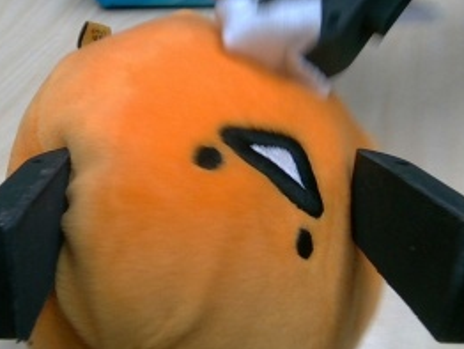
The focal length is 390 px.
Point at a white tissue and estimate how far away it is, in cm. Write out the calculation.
Pixel: (271, 29)
Edge pixels: (224, 42), (316, 42)
Size in pixels = 316 - 224 = 92 px
Actual size ≈ 2.5 cm
Depth = focal length × actual size / size in pixels = 390 × 2.5 / 92 = 10.6 cm
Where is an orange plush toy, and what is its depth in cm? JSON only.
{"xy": [216, 268], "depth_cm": 7.0}
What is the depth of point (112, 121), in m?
0.085
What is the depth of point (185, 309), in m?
0.068
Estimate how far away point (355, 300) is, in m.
0.088
